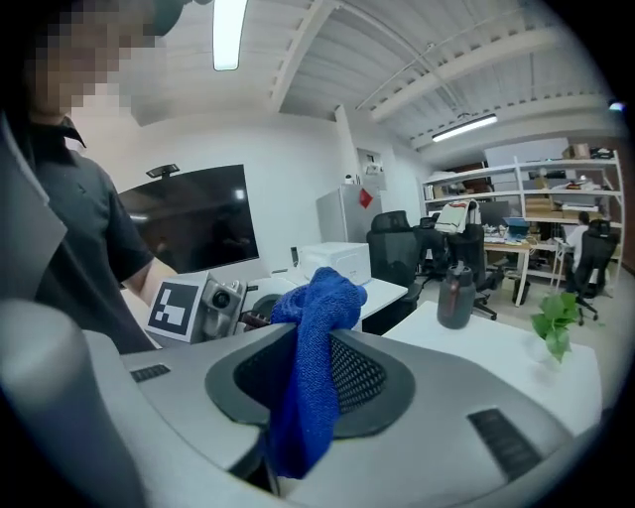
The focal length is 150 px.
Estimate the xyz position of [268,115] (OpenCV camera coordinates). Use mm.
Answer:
(-570, -1686, 1421)

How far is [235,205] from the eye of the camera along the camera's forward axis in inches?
36.59

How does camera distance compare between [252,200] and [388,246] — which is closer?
[388,246]

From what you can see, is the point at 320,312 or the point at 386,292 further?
the point at 386,292

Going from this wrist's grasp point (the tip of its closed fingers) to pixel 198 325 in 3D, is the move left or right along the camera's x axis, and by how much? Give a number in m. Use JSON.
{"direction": "left", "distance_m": 0.101}

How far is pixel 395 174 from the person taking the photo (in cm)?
206.8

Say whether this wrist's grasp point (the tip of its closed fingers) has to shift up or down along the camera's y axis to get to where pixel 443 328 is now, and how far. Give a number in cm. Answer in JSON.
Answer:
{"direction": "down", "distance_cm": 23.4}

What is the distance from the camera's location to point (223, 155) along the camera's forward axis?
1.294m

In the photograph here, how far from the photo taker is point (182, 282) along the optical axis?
0.415ft

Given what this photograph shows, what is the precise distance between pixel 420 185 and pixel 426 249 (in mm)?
1660

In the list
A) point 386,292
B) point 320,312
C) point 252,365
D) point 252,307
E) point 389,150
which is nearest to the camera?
point 252,365

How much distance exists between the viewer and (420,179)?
9.010 ft

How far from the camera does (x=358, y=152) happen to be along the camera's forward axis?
1.739 m

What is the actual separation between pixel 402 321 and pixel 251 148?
1.998 m

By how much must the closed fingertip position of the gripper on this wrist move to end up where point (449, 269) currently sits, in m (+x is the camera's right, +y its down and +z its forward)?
(0.489, 0.008, 0.320)

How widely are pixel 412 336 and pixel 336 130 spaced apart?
2498mm

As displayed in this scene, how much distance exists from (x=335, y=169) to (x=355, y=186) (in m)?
0.726

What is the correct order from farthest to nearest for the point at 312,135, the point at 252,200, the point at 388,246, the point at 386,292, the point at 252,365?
the point at 312,135 > the point at 252,200 > the point at 388,246 > the point at 386,292 > the point at 252,365

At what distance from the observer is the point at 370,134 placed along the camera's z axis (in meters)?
1.805

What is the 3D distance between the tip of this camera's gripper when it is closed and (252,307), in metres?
0.068

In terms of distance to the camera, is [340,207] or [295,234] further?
[295,234]

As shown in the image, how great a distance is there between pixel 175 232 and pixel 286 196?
115.1cm

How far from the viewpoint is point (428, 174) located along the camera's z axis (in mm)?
2913

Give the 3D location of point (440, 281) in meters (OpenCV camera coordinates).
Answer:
(2.111, 0.490, 2.072)

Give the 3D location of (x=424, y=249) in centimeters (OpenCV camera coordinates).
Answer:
(167.9, -4.2, 200.4)

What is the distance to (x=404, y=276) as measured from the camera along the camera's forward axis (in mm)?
1053

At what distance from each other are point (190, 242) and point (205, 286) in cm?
100.9
